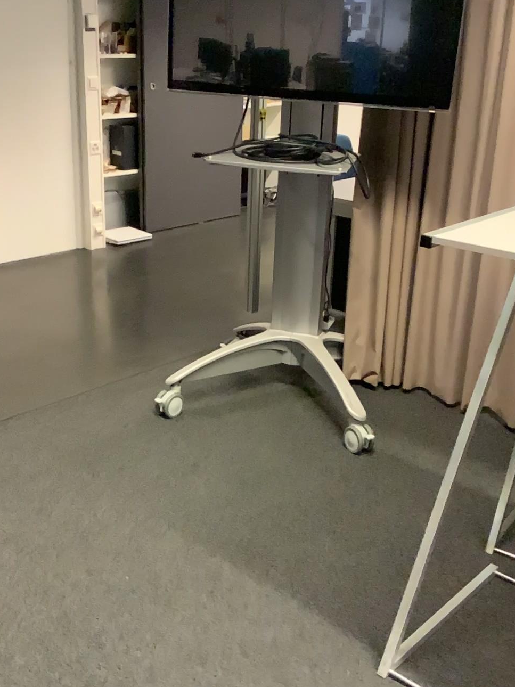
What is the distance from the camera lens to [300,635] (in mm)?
2215

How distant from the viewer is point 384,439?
3.31 metres

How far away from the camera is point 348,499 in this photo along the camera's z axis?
9.42ft

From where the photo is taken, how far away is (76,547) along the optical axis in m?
2.53

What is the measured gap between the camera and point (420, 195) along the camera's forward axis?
11.3 feet

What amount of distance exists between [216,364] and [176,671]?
1623 mm

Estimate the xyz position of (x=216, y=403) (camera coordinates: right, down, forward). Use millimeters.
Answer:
(-170, 247, 3508)

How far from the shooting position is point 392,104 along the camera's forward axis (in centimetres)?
303

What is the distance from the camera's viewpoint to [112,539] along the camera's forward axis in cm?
258

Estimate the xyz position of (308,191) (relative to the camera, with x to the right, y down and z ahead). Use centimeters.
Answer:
(20, -60, 338)

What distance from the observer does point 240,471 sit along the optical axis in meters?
3.01

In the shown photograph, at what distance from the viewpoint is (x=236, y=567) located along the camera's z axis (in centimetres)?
248

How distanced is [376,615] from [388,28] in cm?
194

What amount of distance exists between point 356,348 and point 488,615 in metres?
1.59

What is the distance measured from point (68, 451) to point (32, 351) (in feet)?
3.36

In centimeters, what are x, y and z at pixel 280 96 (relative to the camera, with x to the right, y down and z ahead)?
(9, -92, 314)
